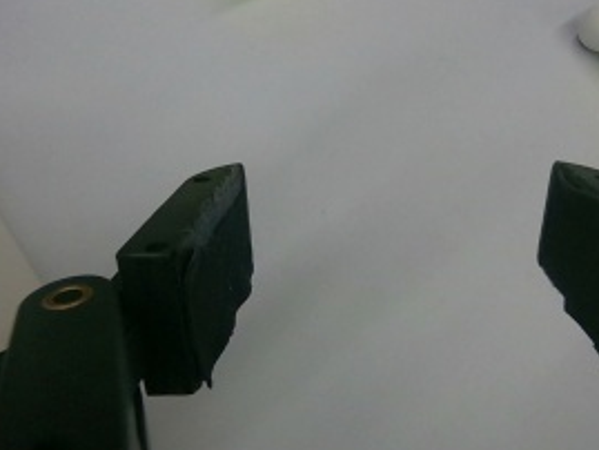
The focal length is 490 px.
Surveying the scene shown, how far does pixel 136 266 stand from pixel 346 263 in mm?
151

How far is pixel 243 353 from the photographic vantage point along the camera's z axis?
20.6 centimetres

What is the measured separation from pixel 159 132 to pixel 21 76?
0.07 metres

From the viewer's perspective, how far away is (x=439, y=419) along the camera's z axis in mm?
197

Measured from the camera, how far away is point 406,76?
252 mm

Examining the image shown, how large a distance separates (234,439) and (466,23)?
0.24 meters

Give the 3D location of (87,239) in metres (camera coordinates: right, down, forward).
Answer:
(-0.090, 0.006, 0.222)

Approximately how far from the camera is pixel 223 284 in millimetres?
92

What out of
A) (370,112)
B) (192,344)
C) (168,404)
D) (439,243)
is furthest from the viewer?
(370,112)

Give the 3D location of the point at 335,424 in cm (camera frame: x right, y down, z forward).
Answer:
(1.5, 8.1, 19.7)

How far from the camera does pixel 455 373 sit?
0.667ft

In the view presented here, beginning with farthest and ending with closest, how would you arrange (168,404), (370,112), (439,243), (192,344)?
1. (370,112)
2. (439,243)
3. (168,404)
4. (192,344)

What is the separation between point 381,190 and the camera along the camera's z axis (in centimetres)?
23.1

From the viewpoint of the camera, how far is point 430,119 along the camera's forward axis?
244mm

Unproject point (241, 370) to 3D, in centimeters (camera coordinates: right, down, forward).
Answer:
(-2.3, 6.0, 20.4)

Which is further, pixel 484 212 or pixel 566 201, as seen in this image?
pixel 484 212

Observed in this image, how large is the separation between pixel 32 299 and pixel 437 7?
26.3cm

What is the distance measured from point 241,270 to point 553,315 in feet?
0.56

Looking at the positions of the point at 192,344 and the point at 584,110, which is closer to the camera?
the point at 192,344

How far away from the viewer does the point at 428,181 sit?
233mm

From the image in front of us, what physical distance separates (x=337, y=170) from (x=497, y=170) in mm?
82

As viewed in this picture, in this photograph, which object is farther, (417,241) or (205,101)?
(205,101)

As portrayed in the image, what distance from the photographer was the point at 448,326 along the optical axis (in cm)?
21.0
